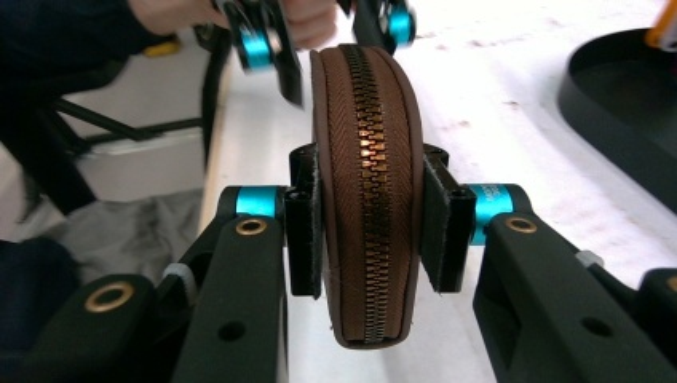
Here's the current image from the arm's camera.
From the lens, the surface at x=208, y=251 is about 8 cm away.
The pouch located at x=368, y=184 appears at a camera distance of 9 cm.
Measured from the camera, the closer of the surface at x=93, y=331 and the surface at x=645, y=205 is the surface at x=93, y=331.
